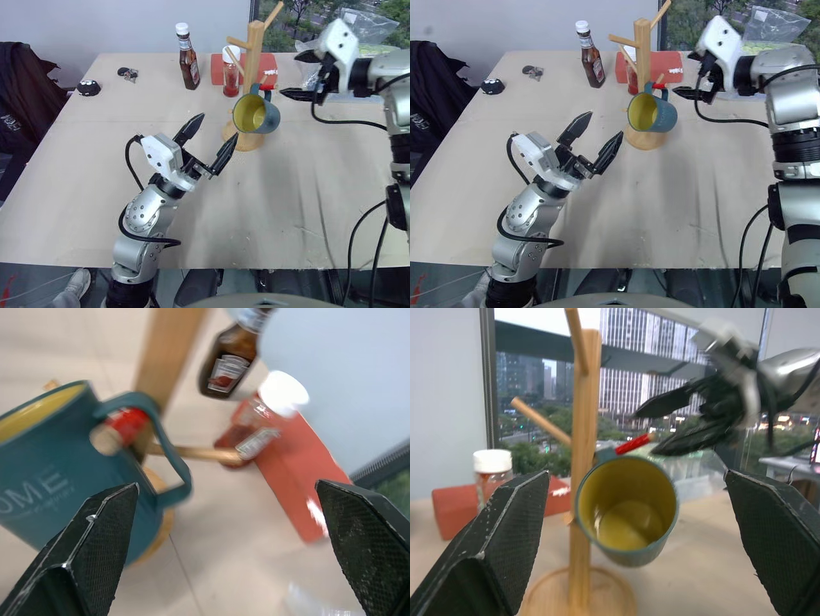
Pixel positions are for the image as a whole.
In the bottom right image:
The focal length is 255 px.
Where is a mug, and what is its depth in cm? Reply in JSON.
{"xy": [628, 510], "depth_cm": 24.1}
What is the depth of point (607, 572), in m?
0.315
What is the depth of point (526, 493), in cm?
7.7
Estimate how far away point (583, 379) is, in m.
0.213
